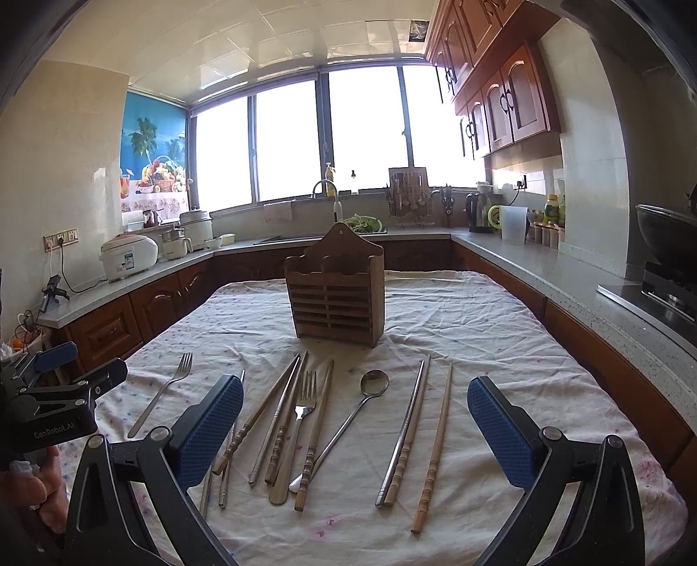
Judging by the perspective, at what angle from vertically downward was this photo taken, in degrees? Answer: Around 74°
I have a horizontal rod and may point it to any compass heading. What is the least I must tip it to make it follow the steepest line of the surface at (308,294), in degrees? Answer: Around 89°
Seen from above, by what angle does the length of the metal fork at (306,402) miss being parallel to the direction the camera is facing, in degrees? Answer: Around 4°
